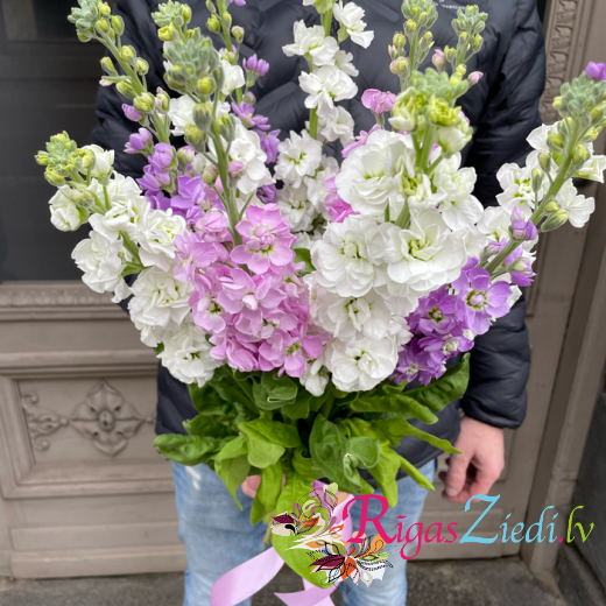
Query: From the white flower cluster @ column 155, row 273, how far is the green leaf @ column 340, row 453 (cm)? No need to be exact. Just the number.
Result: 24
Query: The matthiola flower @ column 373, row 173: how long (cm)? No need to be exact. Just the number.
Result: 6
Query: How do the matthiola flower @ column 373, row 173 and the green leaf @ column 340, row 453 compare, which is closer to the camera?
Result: matthiola flower
